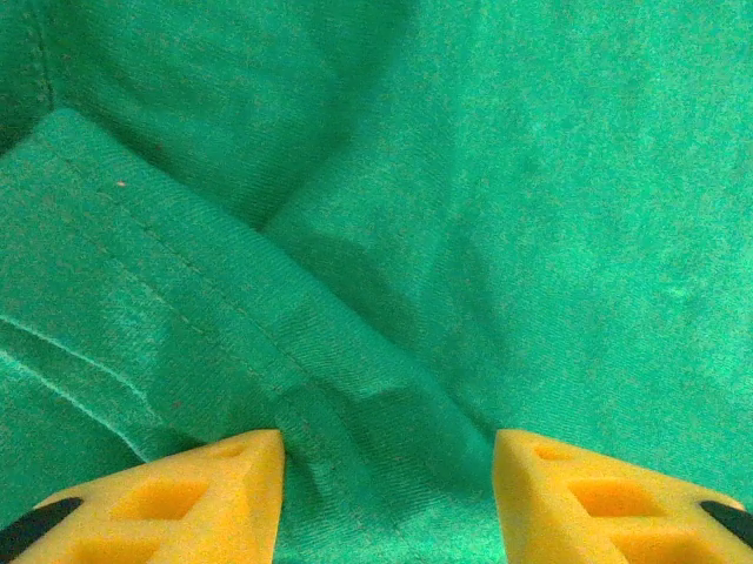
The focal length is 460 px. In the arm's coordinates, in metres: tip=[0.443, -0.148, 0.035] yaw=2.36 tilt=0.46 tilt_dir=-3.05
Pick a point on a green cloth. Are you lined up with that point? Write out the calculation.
Green cloth: pixel (388, 232)
Where the gripper would land: (387, 454)
Error right in the image ~ 0.002 m
Error up in the image ~ 0.045 m
Image right, in the arm's axes = (cos(yaw), sin(yaw)) = (cos(2.36), sin(2.36)) = (-0.710, 0.704)
Image up, in the arm's axes = (-sin(yaw), cos(yaw)) = (-0.704, -0.710)
Move = error right * image right + error up * image up = 0.002 * (-0.710, 0.704) + 0.045 * (-0.704, -0.710) = (-0.033, -0.031) m
New position = tip + move = (0.443, -0.148) + (-0.033, -0.031) = (0.410, -0.179) m
Distance to move = sqrt((-0.033)**2 + (-0.031)**2) = 0.045 m
Lined up (within 0.02 m)? 0.045 >= 0.02, so no
